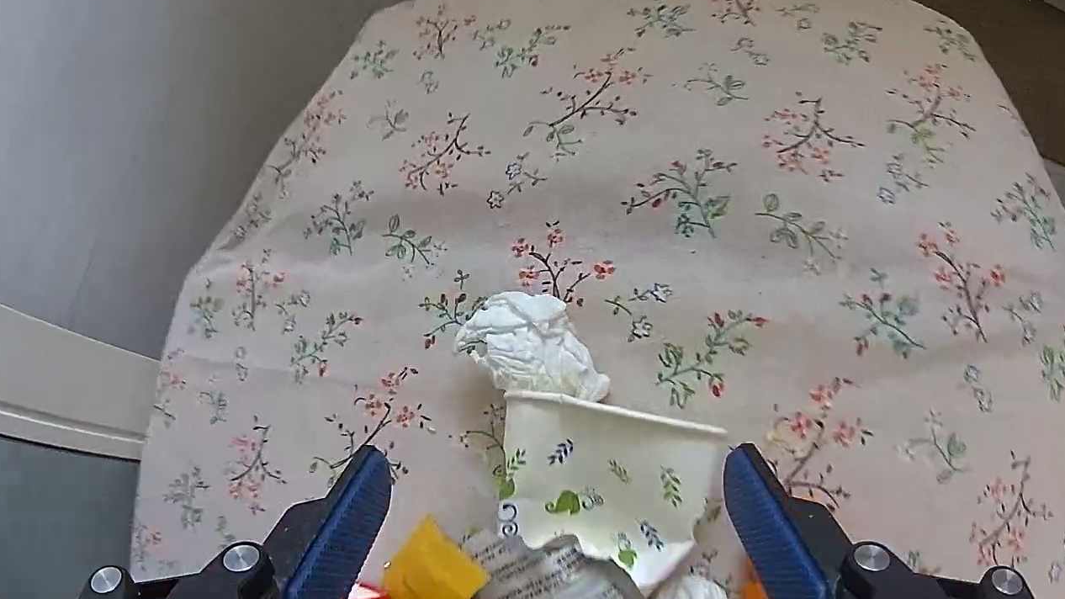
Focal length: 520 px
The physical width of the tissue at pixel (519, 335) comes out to 5.4 centimeters.
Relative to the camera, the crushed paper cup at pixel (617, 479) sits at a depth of 17.5 centimeters.
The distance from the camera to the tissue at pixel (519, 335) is 20.1 centimeters.
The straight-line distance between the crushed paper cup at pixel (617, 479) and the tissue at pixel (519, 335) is 6.6 centimeters.
